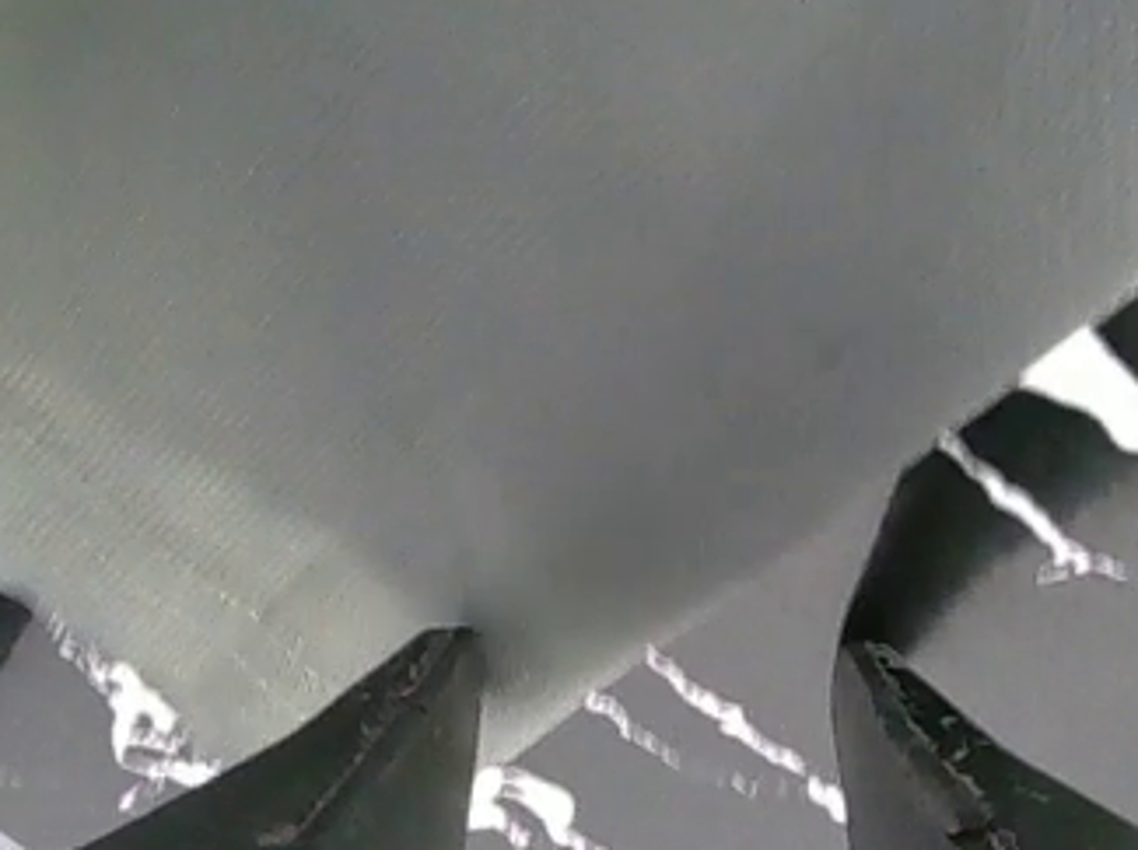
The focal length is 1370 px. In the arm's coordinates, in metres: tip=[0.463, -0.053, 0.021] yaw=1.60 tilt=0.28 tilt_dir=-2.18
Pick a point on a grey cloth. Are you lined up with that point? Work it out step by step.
Grey cloth: pixel (306, 152)
Spot straight below the gripper: (667, 639)
Offset right in the picture ~ -0.034 m
Offset up in the picture ~ 0.055 m
Picture right, in the arm's axes = (cos(yaw), sin(yaw)) = (cos(1.60), sin(1.60)) = (-0.029, 1.000)
Picture up, in the arm's axes = (-sin(yaw), cos(yaw)) = (-1.000, -0.029)
Move = offset right * picture right + offset up * picture up = -0.034 * (-0.029, 1.000) + 0.055 * (-1.000, -0.029) = (-0.054, -0.036) m
Goal = tip + move = (0.463, -0.053) + (-0.054, -0.036) = (0.409, -0.089) m
Distance to move = sqrt((-0.054)**2 + (-0.036)**2) = 0.065 m
Lined up (within 0.02 m)? 0.065 >= 0.02, so no
